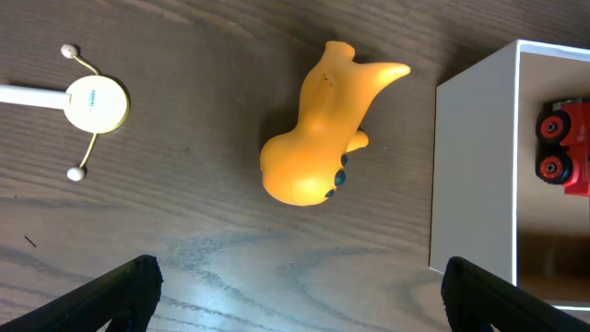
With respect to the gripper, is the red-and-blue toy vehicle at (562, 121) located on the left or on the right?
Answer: right
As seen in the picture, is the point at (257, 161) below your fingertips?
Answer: no
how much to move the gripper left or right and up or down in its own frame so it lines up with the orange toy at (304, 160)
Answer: right: 0.6 cm; down: 2.2 cm
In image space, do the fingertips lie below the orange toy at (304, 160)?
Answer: yes
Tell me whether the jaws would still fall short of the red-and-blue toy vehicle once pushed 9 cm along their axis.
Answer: yes
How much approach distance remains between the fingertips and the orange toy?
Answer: ~13.1 cm
